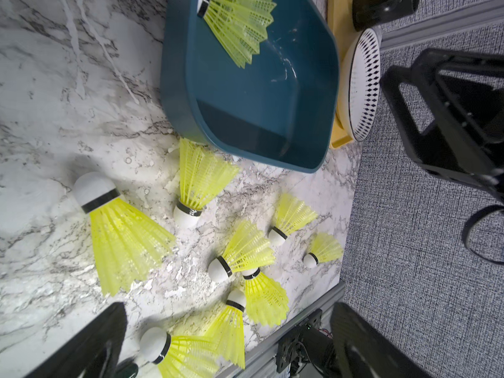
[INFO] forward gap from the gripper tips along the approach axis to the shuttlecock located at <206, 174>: 10.7 centimeters
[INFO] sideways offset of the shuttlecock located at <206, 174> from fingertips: Left 1.5 centimeters
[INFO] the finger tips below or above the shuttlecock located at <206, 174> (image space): Below
